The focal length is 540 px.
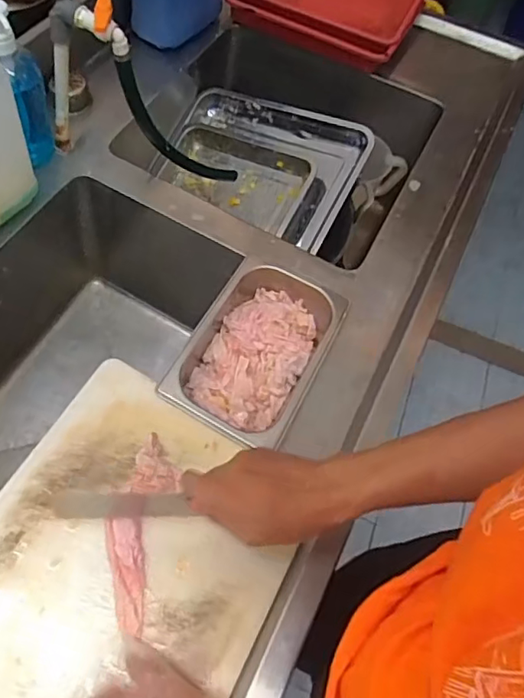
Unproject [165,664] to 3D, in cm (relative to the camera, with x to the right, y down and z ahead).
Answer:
(-8.6, 26.4, 49.3)

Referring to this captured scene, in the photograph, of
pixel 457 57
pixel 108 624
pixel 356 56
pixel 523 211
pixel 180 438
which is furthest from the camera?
pixel 523 211

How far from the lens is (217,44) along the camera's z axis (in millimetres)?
1024

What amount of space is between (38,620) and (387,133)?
952 millimetres

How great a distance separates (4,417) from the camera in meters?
0.891

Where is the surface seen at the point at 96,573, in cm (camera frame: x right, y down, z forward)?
(-17.7, 23.0, 58.2)

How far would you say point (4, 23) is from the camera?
1.923 ft

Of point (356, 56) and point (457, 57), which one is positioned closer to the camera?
point (356, 56)

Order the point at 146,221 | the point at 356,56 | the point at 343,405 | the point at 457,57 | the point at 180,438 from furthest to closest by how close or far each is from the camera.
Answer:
the point at 457,57 → the point at 356,56 → the point at 146,221 → the point at 343,405 → the point at 180,438

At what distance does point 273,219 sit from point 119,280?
0.317 m

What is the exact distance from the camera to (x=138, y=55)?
960 mm

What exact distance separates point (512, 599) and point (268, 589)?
0.929 ft

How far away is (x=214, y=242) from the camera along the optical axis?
0.795 metres

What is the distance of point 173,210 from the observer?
0.796 m

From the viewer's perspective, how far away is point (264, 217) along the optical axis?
1.014m

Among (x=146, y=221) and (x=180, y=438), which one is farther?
(x=146, y=221)

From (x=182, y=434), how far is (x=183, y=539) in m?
0.111

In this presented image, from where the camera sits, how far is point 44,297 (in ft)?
3.108

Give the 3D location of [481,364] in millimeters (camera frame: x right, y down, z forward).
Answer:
(611, 28, 1664)

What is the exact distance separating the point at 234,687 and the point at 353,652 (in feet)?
0.476

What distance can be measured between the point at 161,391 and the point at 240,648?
274mm

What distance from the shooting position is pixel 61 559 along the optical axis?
0.577m

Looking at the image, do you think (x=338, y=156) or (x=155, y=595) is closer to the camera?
(x=155, y=595)
